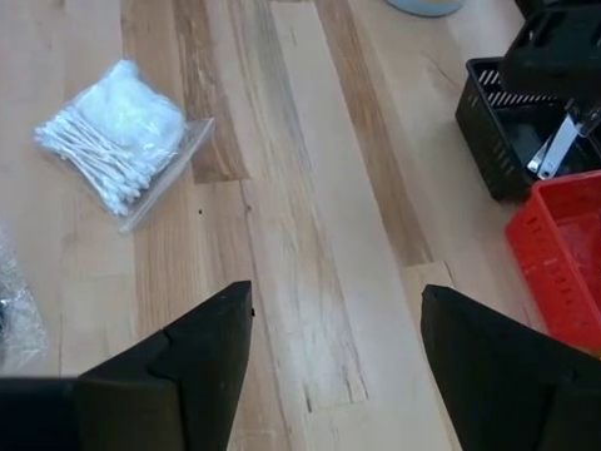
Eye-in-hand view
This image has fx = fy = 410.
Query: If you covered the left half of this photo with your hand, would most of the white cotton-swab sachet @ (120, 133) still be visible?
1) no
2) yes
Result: 1
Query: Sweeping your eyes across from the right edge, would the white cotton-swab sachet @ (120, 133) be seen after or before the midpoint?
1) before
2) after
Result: 2
